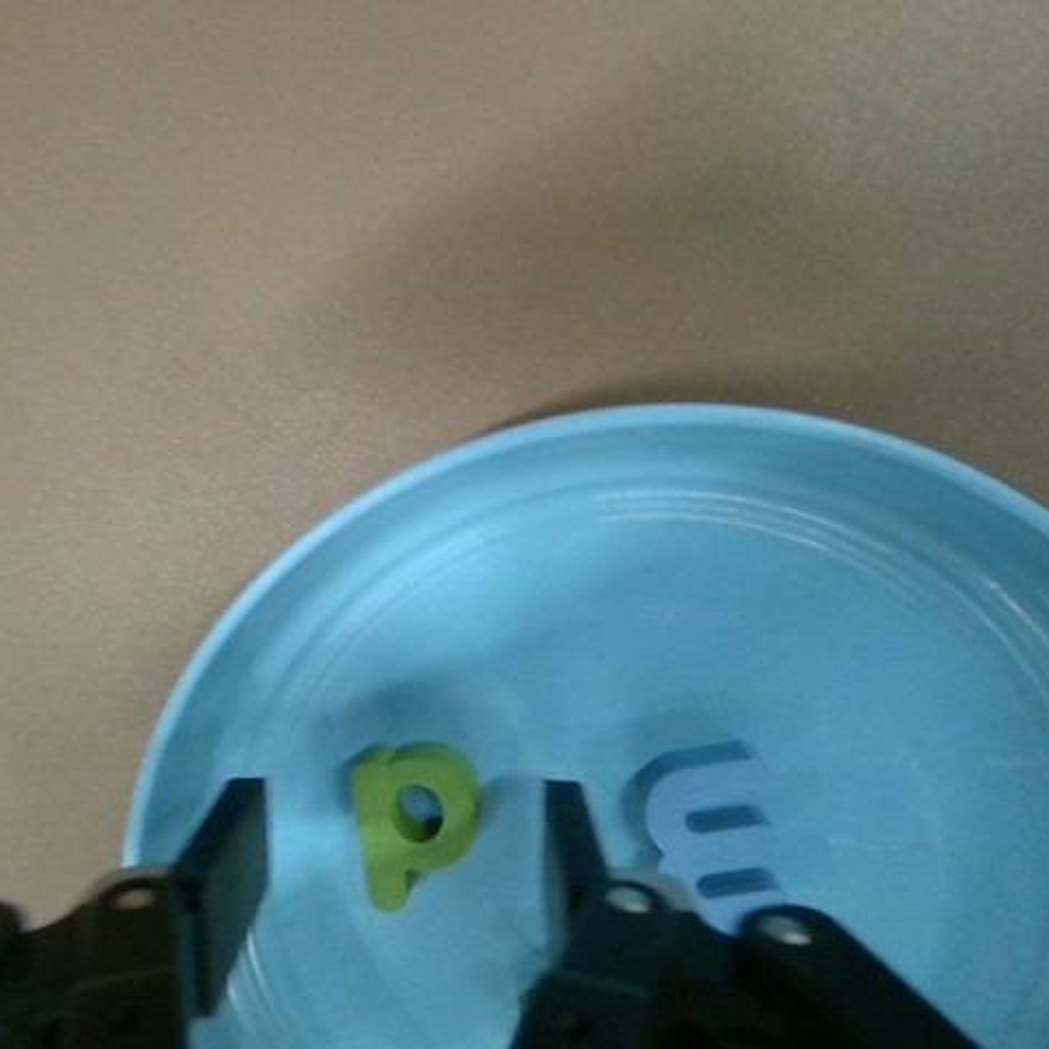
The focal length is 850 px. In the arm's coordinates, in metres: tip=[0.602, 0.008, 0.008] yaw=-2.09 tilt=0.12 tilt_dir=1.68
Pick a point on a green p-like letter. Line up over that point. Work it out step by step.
Green p-like letter: pixel (409, 820)
Going straight down, the gripper lands at: (403, 849)
Offset right in the image ≈ 0.000 m
Offset up in the image ≈ 0.004 m
Image right, in the arm's axes = (cos(yaw), sin(yaw)) = (cos(-2.09), sin(-2.09)) = (-0.496, -0.868)
Image up, in the arm's axes = (-sin(yaw), cos(yaw)) = (0.868, -0.496)
Move = offset right × image right + offset up × image up = 0.000 × (-0.496, -0.868) + 0.004 × (0.868, -0.496) = (0.003, -0.002) m
Goal = tip + move = (0.602, 0.008) + (0.003, -0.002) = (0.605, 0.006) m
Distance to move = √(0.003² + (-0.002)²) = 0.004 m
Lined up already (within 0.02 m)? 0.004 < 0.02, so yes
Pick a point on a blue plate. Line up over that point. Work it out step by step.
Blue plate: pixel (973, 658)
Going straight down, the gripper lands at: (403, 849)
Offset right in the image ≈ 0.105 m
Offset up in the image ≈ 0.039 m
Image right, in the arm's axes = (cos(yaw), sin(yaw)) = (cos(-2.09), sin(-2.09)) = (-0.496, -0.868)
Image up, in the arm's axes = (-sin(yaw), cos(yaw)) = (0.868, -0.496)
Move = offset right × image right + offset up × image up = 0.105 × (-0.496, -0.868) + 0.039 × (0.868, -0.496) = (-0.018, -0.110) m
Goal = tip + move = (0.602, 0.008) + (-0.018, -0.110) = (0.584, -0.102) m
Distance to move = √((-0.018)² + (-0.110)²) = 0.111 m
Lined up already (within 0.02 m)? 0.111 ≥ 0.02, so no
